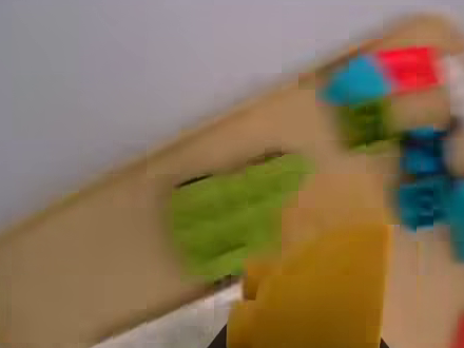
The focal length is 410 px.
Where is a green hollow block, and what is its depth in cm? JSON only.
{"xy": [221, 217], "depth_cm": 25.1}
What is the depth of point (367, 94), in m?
0.301
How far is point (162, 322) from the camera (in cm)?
24.1
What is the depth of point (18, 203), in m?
0.241
